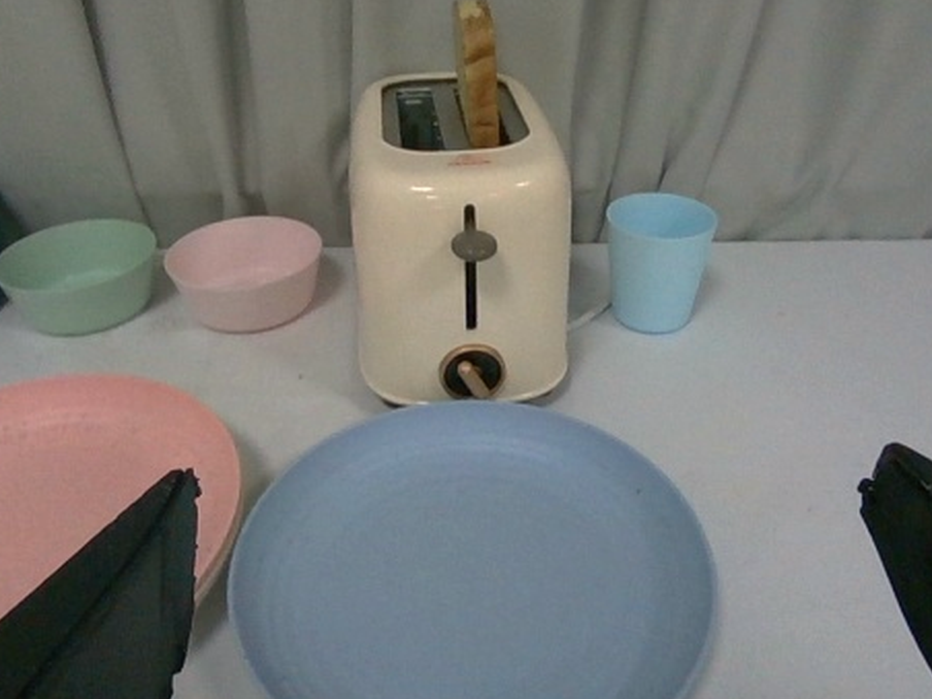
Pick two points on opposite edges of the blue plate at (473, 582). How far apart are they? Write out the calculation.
True span ≈ 22.1 cm
Edges: (229, 588), (716, 588)
Span in the image = 716 − 229 = 487 px
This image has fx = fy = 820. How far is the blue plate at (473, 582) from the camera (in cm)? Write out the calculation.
Distance from the camera = focal length × true span / span in the image = 820 × 22.1 / 487 = 37.2 cm
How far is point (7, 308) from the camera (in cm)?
63.9
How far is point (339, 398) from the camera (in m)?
0.536
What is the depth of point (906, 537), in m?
0.091
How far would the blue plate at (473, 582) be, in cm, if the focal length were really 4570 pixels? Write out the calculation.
Distance from the camera = focal length × true span / span in the image = 4570 × 22.1 / 487 = 207.4 cm
